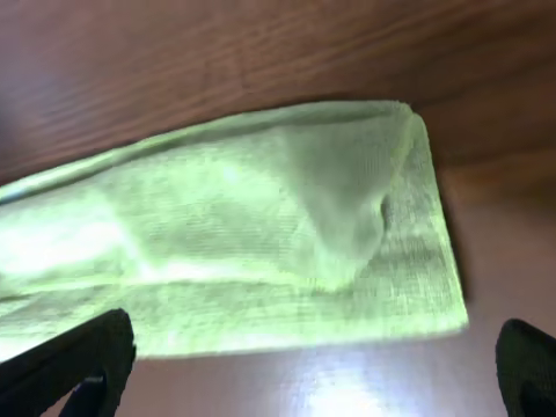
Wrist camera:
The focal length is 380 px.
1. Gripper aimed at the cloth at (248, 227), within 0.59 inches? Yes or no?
No
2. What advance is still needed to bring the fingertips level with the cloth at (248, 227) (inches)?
3.3 inches
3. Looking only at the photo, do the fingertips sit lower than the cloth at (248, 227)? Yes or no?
Yes
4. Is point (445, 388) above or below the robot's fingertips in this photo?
Below
